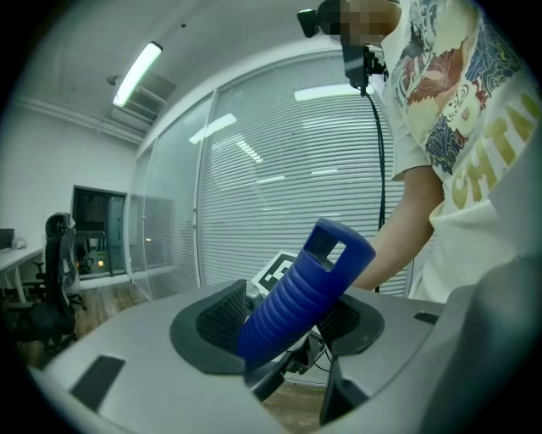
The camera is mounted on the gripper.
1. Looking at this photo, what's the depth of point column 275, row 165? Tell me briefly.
Roughly 70.0 centimetres from the viewpoint.
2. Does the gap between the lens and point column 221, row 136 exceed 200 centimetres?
Nope.
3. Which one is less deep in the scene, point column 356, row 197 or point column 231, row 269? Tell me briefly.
Point column 356, row 197 is nearer.
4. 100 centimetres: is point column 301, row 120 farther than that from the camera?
Nope.
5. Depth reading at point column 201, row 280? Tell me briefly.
84.8 centimetres, roughly.
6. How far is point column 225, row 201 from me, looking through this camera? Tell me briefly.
About 81.1 centimetres.
